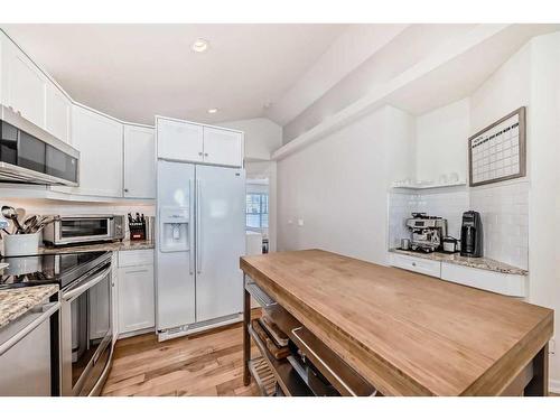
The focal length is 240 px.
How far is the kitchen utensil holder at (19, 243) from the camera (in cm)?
169.9
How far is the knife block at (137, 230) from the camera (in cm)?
272.4
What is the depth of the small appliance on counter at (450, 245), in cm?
222.1
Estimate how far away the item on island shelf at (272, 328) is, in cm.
136.8
